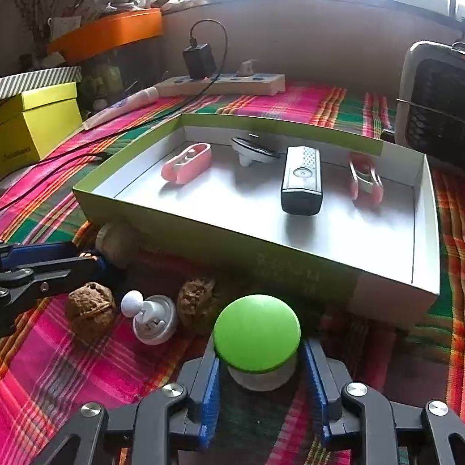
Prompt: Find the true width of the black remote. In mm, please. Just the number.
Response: 26

